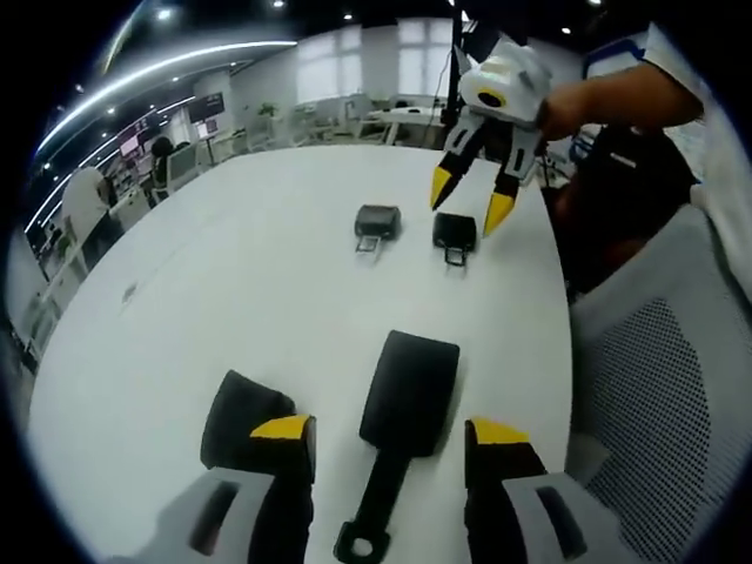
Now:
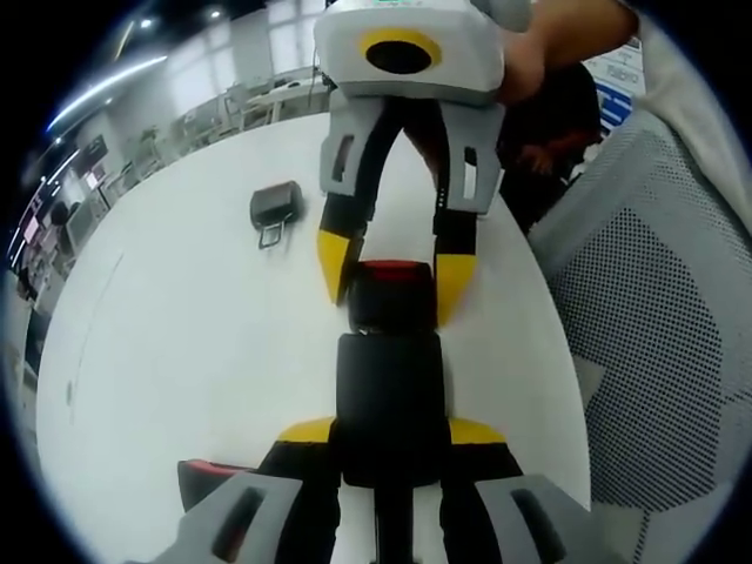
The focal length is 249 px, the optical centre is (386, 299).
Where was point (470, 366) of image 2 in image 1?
[485, 389]
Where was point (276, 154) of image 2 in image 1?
[386, 177]
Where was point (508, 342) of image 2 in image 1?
[522, 383]
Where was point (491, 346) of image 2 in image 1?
[507, 380]
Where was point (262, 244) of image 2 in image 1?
[359, 248]
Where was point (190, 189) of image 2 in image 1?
[304, 181]
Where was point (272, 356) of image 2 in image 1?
[340, 330]
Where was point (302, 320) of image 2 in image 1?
[372, 313]
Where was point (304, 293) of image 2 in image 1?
[381, 295]
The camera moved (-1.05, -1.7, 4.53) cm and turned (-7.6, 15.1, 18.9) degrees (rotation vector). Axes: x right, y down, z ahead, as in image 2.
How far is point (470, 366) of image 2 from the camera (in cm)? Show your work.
Match in image 1: (485, 389)
Lens distortion: too large to triangulate
Depth by eye ≈ 14.2 cm
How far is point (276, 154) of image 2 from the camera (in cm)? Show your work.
Match in image 1: (386, 177)
Lens distortion: too large to triangulate
Depth by eye ≈ 31.6 cm
